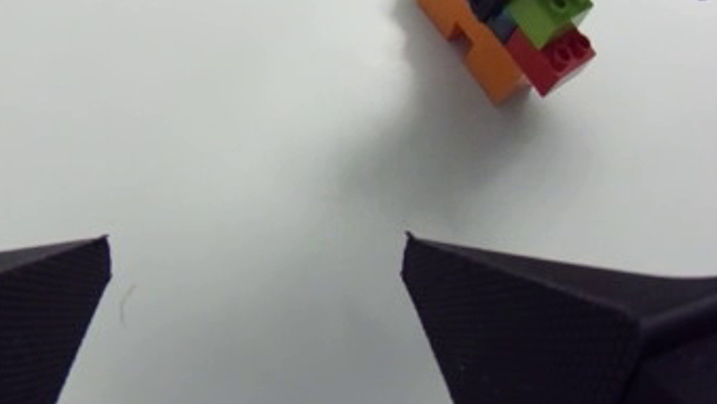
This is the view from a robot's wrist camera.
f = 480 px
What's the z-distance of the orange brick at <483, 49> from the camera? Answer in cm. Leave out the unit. 23.9
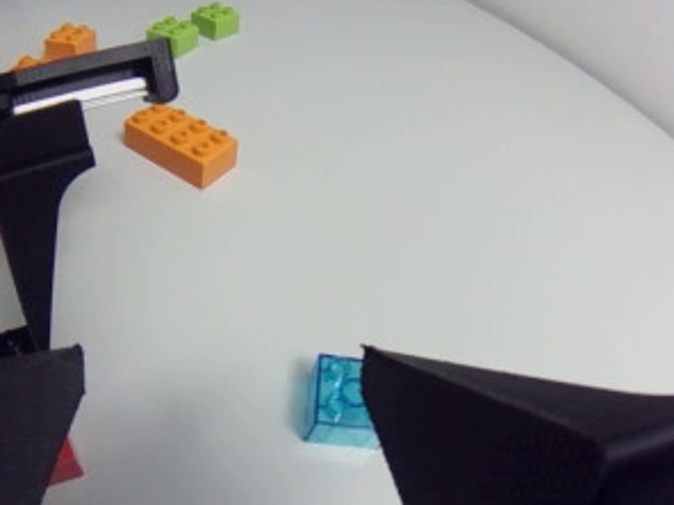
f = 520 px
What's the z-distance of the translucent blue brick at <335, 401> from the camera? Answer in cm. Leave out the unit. 19.3
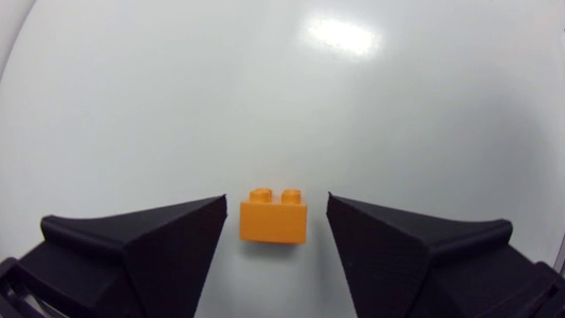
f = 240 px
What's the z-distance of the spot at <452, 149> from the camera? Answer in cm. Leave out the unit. 13.5
